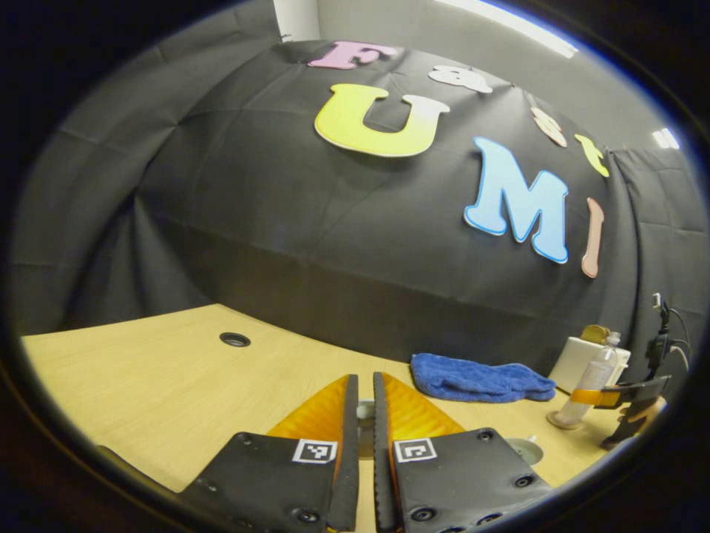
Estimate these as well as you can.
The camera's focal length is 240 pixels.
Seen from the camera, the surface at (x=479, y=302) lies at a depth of 502 mm.
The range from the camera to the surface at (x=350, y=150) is 503 mm.
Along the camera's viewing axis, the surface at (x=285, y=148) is 497 mm out.
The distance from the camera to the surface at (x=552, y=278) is 497 mm.
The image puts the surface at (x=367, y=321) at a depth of 508 mm.
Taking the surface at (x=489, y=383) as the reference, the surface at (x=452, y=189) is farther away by 141 mm.
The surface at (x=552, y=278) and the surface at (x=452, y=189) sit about 409 mm from each other.
